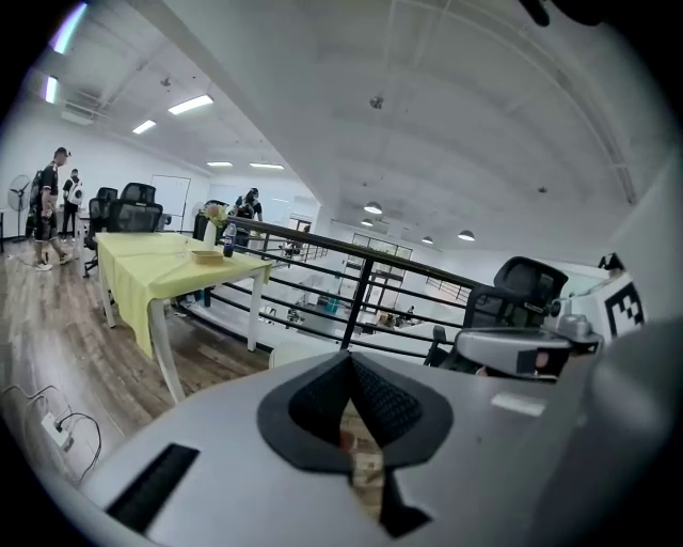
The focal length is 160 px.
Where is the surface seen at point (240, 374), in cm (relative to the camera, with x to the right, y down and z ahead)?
(-72.0, 71.4, 89.4)

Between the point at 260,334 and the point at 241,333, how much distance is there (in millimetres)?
167

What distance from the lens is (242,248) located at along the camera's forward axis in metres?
1.22

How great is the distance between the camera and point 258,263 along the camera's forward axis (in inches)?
39.36

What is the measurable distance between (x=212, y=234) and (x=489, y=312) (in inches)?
61.31

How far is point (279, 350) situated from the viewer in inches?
30.28

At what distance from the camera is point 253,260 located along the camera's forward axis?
1.03m

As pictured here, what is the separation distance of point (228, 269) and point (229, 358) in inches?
30.94

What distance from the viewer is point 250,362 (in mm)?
1024

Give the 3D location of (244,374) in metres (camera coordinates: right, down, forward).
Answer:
(-0.694, 0.718, 0.908)

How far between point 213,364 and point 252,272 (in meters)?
0.75

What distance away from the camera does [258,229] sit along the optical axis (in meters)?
1.16

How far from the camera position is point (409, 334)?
1253 millimetres

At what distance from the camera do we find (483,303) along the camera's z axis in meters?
0.56

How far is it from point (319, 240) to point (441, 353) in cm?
113.6

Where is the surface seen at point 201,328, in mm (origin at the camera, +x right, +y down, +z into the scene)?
(-1307, 518, 1140)

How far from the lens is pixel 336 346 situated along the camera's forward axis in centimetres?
140.5
